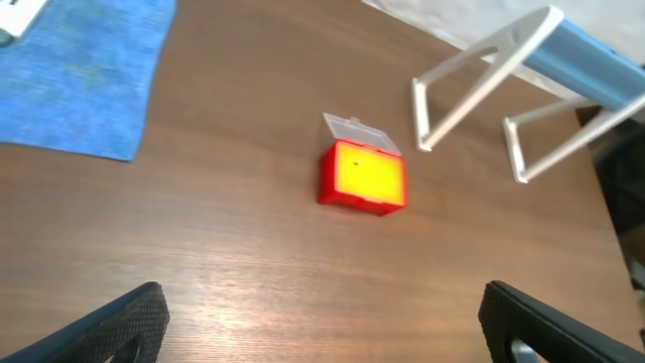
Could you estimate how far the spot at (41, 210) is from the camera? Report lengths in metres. 0.339 m
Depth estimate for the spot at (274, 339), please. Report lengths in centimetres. 39.7 cm
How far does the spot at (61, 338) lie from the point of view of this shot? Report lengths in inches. 2.7 in
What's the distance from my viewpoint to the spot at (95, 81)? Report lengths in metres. 0.403 m
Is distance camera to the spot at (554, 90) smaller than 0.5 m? no
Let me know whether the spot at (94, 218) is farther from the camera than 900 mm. no
